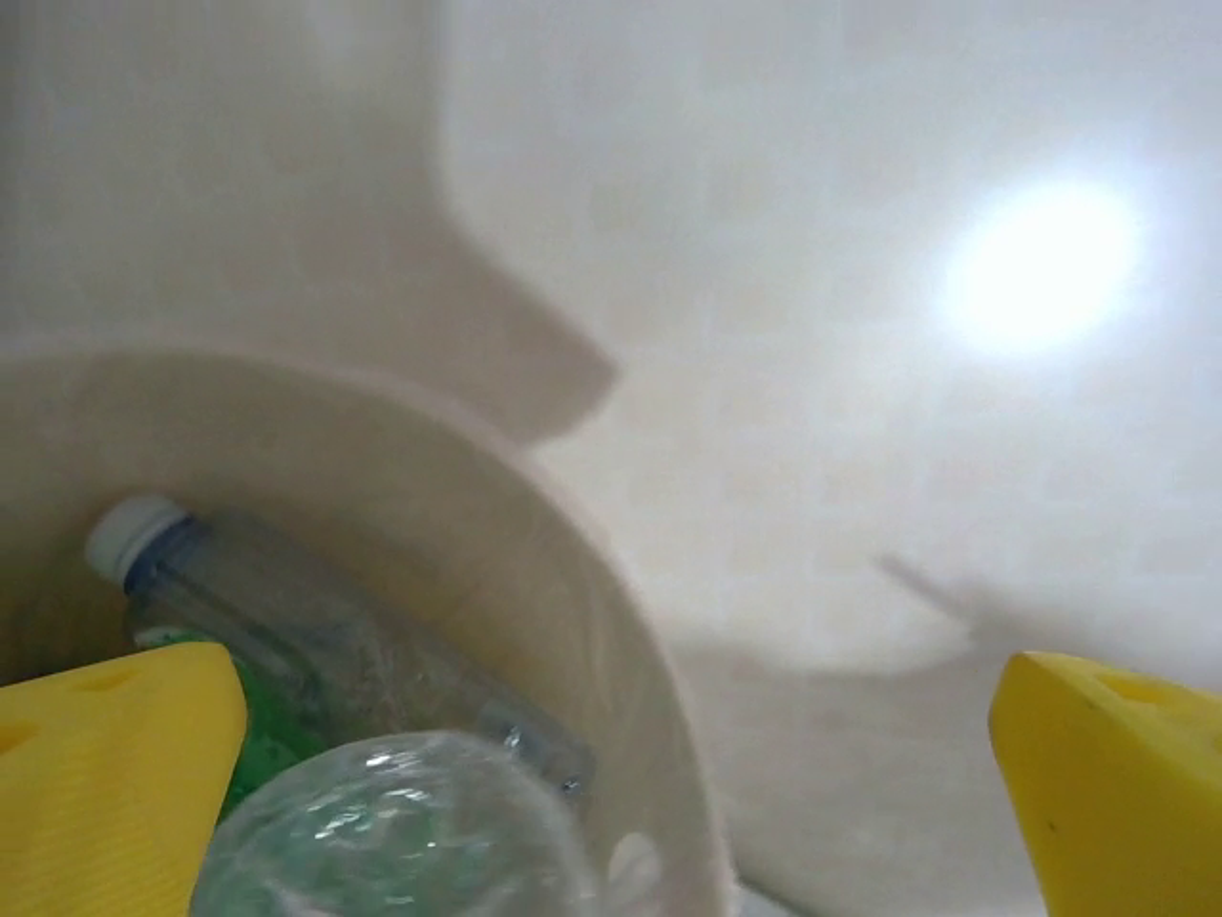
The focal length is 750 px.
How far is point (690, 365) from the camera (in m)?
0.330
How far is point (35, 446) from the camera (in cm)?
21.2
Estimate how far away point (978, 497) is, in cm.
33.6
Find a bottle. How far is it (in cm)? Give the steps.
Position in the image: (358, 669)
Endpoints: (286, 744), (379, 602)
Size in the image = √((379 − 286)² + (744 − 602)²) = 170 px
Physical size ≈ 5.3 cm
Distance from the camera = focal length × physical size ÷ size in the image = 750 × 5.3 ÷ 170 = 23.4 cm
